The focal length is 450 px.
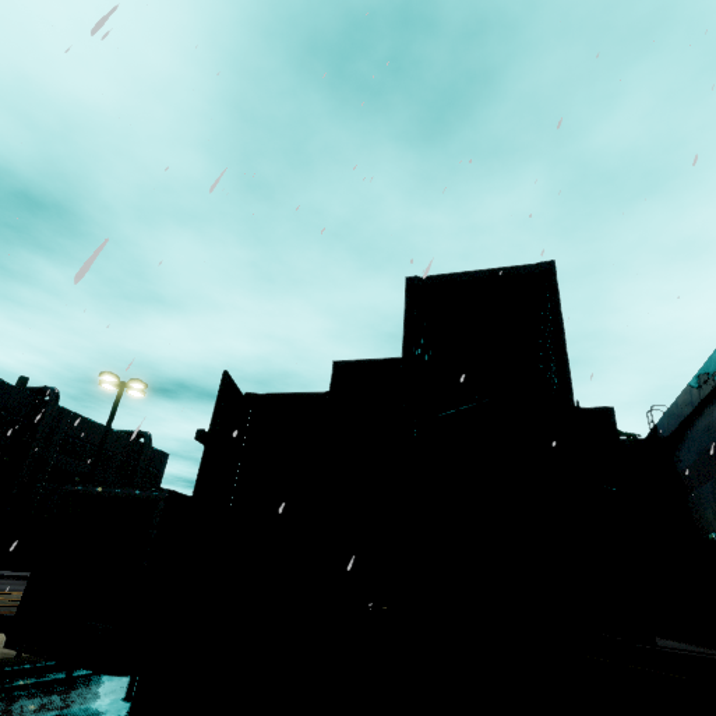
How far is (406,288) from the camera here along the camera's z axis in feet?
27.4

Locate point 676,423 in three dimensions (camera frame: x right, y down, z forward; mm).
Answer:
(12946, 2646, 19475)

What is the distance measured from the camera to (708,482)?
17.4 metres

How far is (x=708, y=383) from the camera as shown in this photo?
16.3 m

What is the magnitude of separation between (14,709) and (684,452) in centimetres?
2298

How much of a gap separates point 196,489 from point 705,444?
19.0m

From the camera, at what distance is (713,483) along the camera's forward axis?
17.0 metres

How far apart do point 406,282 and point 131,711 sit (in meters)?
7.72

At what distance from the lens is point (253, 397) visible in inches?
277

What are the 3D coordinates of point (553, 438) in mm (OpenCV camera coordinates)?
(2289, 952, 5541)

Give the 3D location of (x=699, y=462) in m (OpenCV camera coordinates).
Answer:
(12.79, 3.91, 17.98)

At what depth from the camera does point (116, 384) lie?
20760mm

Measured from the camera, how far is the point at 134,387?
20631mm

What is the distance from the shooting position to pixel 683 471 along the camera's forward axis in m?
19.7

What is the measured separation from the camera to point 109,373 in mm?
19597
